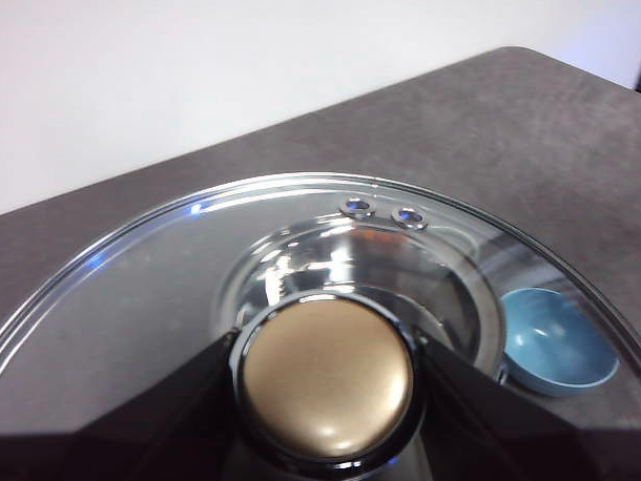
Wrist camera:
<question>From the camera's point of view, is point (168, 99) or the lid at (139, 296) farther away? Answer in a sentence.</question>
<answer>Point (168, 99), it's more distant.</answer>
<question>Give the depth of point (587, 399) relative to the camera. Answer in a sentence.</question>
<answer>I'd say 46.0 cm.</answer>
<question>how far apart point (192, 226) and the lid at (139, 296)
Answer in a sentence.</question>
<answer>I'd say 3.5 cm.</answer>
<question>Tell me if point (192, 226) is farther away than point (148, 57).</question>
<answer>Nope</answer>
<question>Range to point (556, 98)? Answer in a sentence.</question>
<answer>That's 91.6 cm.</answer>
<question>For this photo, is point (307, 234) or point (525, 138) closer to the camera? Answer in a sentence.</question>
<answer>The closer one is point (307, 234).</answer>
<question>What is the Euclidean distance between point (587, 399) and point (148, 57)? Answer in a sentence.</question>
<answer>I'd say 71.4 cm.</answer>
